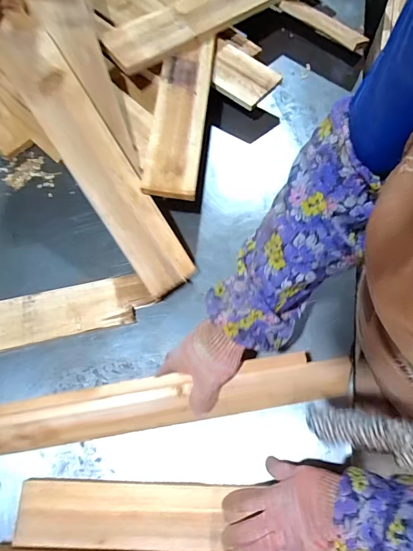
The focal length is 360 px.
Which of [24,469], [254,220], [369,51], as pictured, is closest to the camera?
[24,469]

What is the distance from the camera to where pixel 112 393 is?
47.0 cm

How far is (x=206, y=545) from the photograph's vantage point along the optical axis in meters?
0.442

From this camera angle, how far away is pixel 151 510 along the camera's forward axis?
462 millimetres

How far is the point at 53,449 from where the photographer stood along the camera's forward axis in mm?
512

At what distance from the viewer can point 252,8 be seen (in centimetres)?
69.0

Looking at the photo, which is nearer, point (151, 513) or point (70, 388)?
point (151, 513)

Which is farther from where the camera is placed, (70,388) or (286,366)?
(70,388)

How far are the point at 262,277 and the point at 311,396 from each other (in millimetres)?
213

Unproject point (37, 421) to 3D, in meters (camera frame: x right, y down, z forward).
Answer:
(-0.210, 0.186, 0.465)

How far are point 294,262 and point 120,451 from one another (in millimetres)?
368

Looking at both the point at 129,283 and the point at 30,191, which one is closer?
the point at 129,283

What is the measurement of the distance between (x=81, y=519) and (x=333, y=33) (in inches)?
36.23

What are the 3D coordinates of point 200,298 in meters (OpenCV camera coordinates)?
(-0.007, 0.041, 0.591)

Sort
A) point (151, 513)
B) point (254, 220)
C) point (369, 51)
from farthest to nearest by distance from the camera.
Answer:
point (369, 51)
point (254, 220)
point (151, 513)

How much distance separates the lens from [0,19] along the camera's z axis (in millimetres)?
701

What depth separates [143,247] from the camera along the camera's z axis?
56.7cm

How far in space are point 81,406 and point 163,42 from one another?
1.906 feet

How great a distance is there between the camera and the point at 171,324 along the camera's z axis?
58.0 cm

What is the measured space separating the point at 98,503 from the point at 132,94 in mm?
640

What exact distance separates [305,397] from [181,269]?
0.874 ft

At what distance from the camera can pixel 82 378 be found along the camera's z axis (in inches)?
21.80

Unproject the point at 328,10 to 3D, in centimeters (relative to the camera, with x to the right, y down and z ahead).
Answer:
(25.7, -53.7, 78.6)
